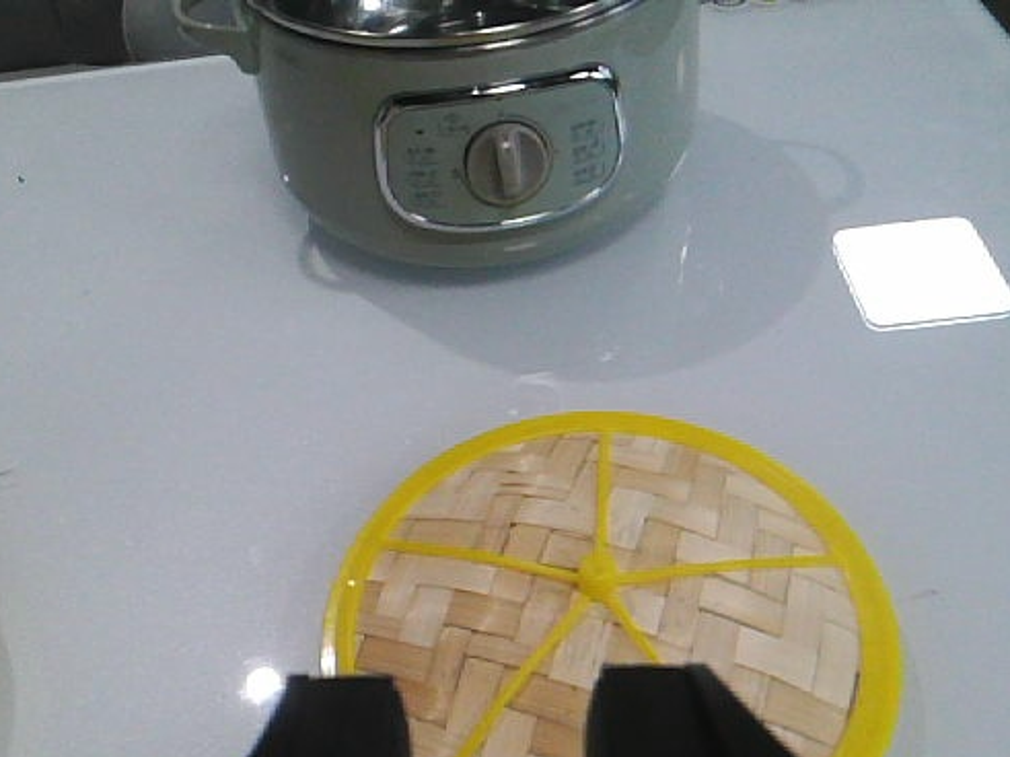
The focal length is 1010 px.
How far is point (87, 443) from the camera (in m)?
0.507
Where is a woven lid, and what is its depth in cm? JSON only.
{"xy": [562, 546], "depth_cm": 40.0}
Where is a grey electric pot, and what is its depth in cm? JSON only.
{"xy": [449, 132], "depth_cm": 47.0}
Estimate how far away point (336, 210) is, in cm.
53.6
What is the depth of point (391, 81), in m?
0.462
